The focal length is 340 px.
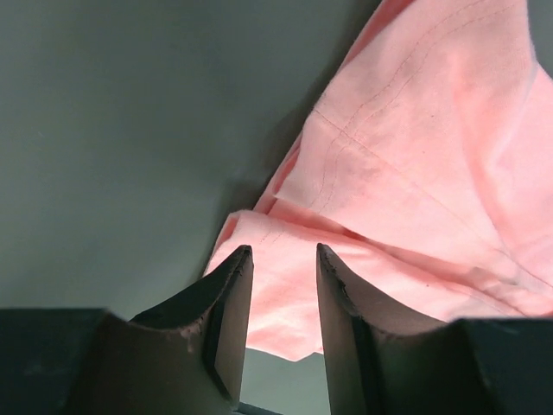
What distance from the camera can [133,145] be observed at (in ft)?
0.46

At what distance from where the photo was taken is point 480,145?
6.73 inches

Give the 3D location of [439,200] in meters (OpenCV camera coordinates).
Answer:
(0.089, -0.004, 0.188)

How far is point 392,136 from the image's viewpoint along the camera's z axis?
15.6 centimetres

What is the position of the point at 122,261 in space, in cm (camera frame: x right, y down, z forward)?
(-8.1, 2.7, 17.2)

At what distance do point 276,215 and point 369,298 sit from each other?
0.09 meters

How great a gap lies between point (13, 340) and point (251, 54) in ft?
0.40

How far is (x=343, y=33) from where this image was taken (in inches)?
5.35

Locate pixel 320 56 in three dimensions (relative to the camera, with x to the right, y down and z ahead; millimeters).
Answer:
(17, -63, 139)

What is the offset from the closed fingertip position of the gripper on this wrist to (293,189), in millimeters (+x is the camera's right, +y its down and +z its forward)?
(5, -28, 16)

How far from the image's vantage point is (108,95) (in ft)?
0.41

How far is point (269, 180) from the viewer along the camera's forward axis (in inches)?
6.60

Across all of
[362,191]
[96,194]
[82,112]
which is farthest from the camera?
[362,191]

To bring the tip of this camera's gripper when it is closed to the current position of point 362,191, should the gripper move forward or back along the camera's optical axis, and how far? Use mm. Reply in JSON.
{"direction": "forward", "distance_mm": 24}

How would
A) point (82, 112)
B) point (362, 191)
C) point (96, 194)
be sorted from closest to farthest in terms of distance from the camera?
point (82, 112), point (96, 194), point (362, 191)

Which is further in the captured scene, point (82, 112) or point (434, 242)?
point (434, 242)

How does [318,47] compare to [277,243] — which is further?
[277,243]

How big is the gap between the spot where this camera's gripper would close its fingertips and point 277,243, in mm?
29

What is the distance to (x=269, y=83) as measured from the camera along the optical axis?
14.0cm

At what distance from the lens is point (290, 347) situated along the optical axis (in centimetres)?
23.7

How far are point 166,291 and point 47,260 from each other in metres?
0.06

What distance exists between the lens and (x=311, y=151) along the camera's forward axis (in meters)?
0.16

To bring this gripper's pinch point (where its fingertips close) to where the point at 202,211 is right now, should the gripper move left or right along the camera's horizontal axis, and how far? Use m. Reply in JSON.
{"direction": "left", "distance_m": 0.040}

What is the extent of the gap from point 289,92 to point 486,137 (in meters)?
0.10

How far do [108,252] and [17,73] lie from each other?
0.280ft

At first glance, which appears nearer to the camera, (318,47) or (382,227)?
(318,47)

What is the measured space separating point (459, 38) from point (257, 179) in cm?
10.4
